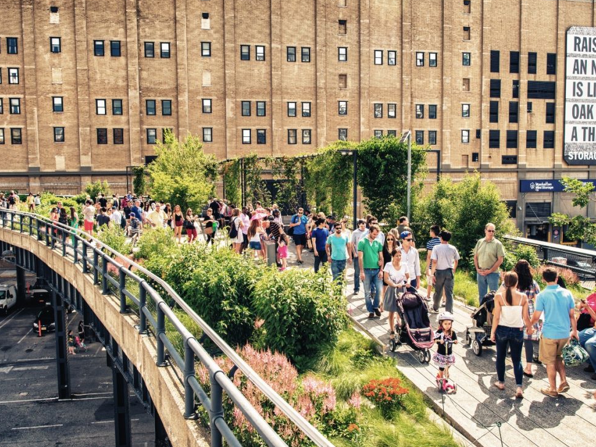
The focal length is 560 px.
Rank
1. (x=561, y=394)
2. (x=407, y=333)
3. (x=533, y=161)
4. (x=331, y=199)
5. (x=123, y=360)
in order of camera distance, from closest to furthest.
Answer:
1. (x=561, y=394)
2. (x=407, y=333)
3. (x=123, y=360)
4. (x=331, y=199)
5. (x=533, y=161)

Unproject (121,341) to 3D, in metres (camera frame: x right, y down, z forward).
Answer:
(-3.07, 2.06, 9.72)

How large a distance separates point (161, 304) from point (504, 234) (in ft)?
46.4

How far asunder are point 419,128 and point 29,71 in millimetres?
35693

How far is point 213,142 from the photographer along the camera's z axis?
51.2 metres

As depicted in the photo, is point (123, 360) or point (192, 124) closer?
point (123, 360)

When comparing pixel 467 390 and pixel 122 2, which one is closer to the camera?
pixel 467 390

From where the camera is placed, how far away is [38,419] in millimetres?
26071

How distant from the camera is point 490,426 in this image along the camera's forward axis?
7.03 meters

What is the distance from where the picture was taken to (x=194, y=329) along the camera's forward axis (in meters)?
10.2

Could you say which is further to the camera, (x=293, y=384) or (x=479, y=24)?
(x=479, y=24)

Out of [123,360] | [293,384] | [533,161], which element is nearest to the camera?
[293,384]

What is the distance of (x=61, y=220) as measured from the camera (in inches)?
863

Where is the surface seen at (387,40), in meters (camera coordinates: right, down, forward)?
(8.47, -17.42, 52.98)

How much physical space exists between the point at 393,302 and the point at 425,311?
0.82 m

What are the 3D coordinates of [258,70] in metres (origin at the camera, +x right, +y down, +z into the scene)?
(-3.60, -14.02, 51.07)

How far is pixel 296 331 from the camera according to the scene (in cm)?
957

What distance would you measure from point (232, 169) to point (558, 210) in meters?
39.2

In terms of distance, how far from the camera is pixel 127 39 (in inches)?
1924

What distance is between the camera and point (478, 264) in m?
11.4

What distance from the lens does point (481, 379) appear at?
861 centimetres

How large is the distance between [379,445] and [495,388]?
7.91ft

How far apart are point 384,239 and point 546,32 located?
52130 mm
